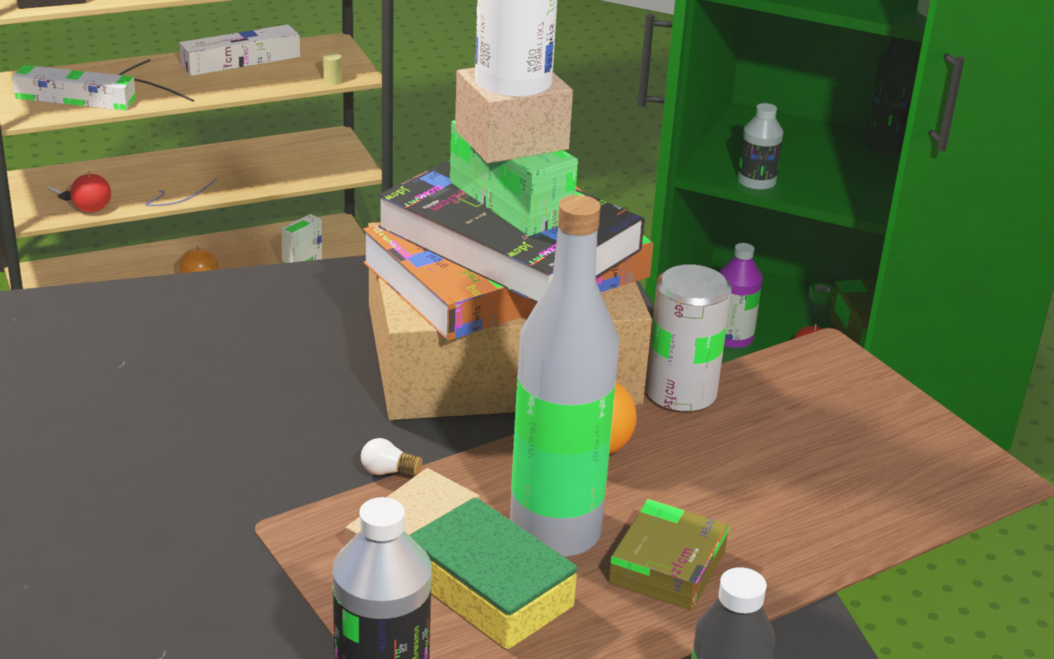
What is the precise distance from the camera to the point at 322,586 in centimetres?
129.3

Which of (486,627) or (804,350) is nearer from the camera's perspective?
(486,627)

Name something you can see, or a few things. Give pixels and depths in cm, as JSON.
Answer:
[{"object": "bulb", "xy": [389, 459], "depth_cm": 139.6}, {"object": "bottle", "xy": [566, 394], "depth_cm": 125.0}]

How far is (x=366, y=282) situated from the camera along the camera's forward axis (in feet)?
5.507

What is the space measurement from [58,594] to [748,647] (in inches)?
21.09

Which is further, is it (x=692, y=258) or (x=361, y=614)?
(x=692, y=258)

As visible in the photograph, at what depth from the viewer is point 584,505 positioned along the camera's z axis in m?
1.314

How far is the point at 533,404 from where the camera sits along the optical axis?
1.267m

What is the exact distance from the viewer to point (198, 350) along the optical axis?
5.127 ft

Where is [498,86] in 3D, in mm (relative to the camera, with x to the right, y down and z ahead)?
(-24, -204, 1395)

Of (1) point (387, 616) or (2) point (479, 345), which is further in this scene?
(2) point (479, 345)

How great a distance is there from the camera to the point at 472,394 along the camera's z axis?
1.480 metres

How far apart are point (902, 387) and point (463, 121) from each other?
0.486m

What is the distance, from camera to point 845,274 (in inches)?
112.10

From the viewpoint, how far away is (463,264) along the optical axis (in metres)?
1.457

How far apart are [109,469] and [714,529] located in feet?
1.677

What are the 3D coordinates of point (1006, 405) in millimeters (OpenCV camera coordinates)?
(712, 113, 2470)

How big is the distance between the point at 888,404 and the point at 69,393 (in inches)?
29.42
